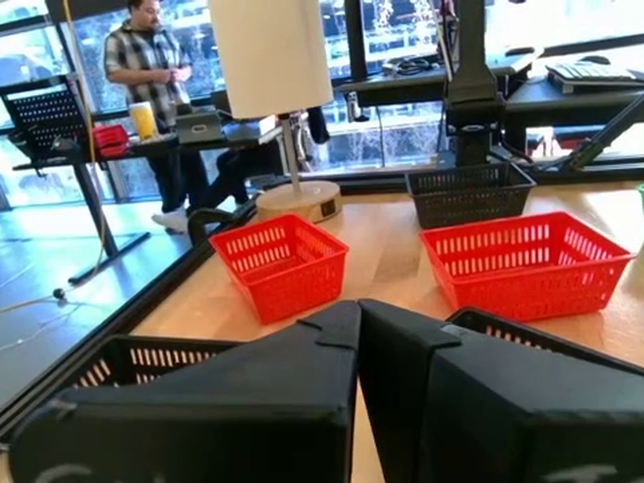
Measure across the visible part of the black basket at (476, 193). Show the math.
Physical span ≈ 14.8 cm
Opposite edges: (415, 201), (530, 188)
Apparent span = √((530 − 415)² + (201 − 188)²) = 116 px
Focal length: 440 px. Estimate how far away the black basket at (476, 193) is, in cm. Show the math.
Depth = focal length × physical span ÷ apparent span = 440 × 14.8 ÷ 116 = 56.1 cm
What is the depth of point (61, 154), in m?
2.537
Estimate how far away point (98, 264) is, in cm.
313.2
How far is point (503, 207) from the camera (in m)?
0.585
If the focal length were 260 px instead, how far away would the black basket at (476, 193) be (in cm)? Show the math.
Depth = focal length × physical span ÷ apparent span = 260 × 14.8 ÷ 116 = 33.2 cm
